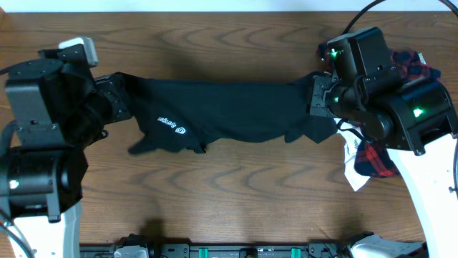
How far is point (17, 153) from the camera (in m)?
0.358
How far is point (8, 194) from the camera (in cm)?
33.9
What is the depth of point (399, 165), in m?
0.393
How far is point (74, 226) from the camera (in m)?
0.377
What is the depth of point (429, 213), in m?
0.384
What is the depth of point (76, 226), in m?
0.382
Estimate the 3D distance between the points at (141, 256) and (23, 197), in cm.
36.7
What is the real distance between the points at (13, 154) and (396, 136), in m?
0.423
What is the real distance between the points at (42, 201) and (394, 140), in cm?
39.0
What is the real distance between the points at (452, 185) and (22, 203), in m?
0.465
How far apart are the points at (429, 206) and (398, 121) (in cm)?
11.3
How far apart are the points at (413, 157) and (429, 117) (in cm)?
4.7
